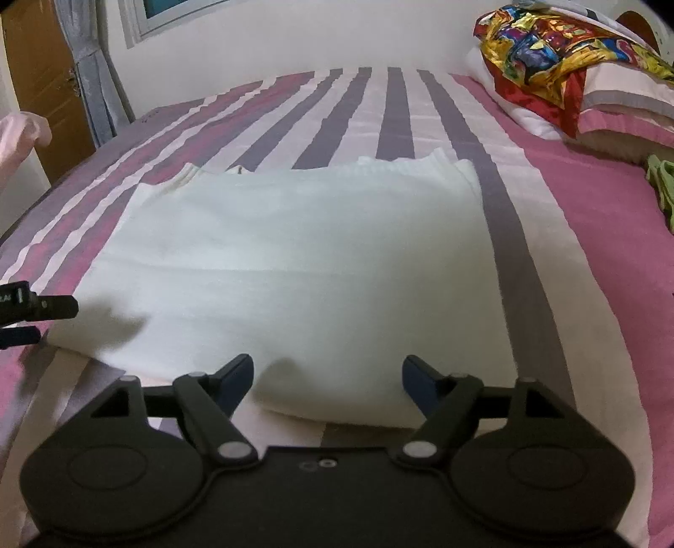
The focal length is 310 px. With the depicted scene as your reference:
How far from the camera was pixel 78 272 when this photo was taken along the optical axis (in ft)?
0.965

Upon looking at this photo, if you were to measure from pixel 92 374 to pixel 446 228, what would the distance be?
318 millimetres

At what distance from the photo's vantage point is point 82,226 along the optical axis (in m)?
0.385

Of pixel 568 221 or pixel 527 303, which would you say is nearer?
pixel 527 303

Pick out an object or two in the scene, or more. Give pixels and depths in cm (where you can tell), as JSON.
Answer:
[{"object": "colourful cloth", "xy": [555, 55]}, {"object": "striped bed", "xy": [590, 252], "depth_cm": 21.7}, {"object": "white knit garment", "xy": [294, 269], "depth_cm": 23.7}]

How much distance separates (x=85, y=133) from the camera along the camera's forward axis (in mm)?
1040

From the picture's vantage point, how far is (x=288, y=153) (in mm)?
410

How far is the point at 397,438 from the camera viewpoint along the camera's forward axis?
144mm

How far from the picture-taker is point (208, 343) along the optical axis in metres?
0.198

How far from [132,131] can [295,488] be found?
120.2 cm

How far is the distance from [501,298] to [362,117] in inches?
16.98

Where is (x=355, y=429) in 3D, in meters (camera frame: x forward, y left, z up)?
(0.151, -0.014, -0.075)

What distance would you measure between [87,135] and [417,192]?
5.265 ft

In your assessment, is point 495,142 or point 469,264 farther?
point 495,142

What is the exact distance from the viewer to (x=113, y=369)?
18.9 centimetres

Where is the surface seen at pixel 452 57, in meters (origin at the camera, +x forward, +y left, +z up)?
(0.838, -0.440, 0.815)

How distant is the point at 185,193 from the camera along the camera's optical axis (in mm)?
351

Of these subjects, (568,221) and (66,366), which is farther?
(568,221)
